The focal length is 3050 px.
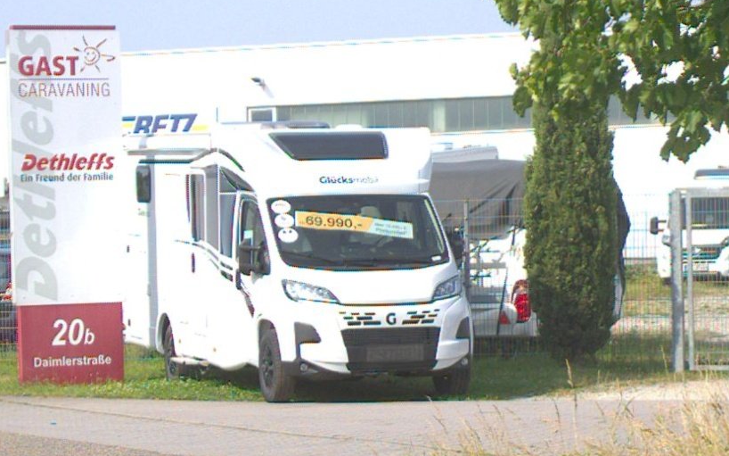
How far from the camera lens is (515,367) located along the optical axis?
34.9m

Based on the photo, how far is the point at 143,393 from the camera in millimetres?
31780

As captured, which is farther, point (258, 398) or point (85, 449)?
point (258, 398)

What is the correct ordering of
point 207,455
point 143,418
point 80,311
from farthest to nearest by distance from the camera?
point 80,311 > point 143,418 > point 207,455

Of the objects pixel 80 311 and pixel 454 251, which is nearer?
pixel 454 251

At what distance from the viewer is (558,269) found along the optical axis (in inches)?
1368

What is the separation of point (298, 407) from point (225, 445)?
4625mm

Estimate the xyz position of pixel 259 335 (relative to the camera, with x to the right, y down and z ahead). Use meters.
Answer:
(-1.08, 1.09, 31.36)

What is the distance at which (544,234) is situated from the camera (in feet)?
121

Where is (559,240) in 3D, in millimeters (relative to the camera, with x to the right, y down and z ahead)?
(2220, 141, 34796)

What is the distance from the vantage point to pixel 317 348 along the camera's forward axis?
97.6ft

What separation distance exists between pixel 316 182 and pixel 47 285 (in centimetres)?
421

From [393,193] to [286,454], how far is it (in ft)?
27.4

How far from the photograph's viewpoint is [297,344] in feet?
99.0

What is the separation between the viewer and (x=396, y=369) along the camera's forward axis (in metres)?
29.7

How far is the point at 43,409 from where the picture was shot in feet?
98.8

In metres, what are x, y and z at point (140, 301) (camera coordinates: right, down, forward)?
(-2.50, 0.81, 34.00)

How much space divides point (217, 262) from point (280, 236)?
7.43 ft

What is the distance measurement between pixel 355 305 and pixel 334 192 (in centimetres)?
167

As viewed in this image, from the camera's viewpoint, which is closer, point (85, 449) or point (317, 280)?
point (85, 449)

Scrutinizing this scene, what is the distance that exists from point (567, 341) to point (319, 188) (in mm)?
5860

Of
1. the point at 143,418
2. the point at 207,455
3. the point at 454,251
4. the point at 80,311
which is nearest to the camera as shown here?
the point at 207,455

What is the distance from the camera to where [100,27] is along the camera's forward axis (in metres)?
33.8
